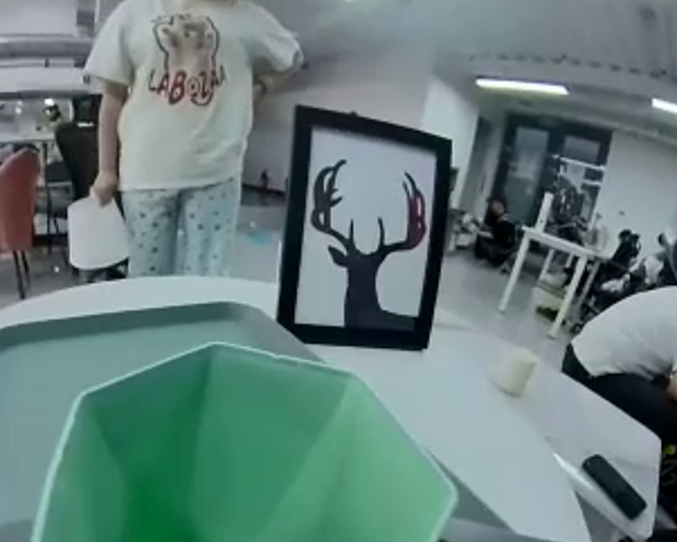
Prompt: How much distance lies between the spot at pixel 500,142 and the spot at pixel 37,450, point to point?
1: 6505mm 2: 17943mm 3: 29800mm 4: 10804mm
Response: 1

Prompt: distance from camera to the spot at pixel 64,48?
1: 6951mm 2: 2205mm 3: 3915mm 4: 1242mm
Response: 2

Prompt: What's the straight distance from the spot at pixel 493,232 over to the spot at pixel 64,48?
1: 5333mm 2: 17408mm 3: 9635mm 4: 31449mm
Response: 1

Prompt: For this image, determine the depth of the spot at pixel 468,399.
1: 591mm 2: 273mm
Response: 2

